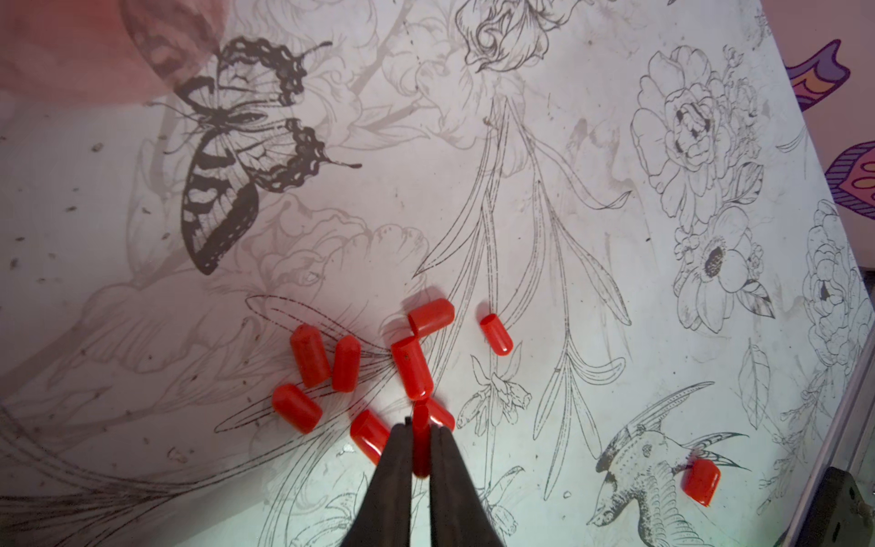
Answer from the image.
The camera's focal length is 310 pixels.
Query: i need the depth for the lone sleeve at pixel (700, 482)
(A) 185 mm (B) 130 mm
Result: A
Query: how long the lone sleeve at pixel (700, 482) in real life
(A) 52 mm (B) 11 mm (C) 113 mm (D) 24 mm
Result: D
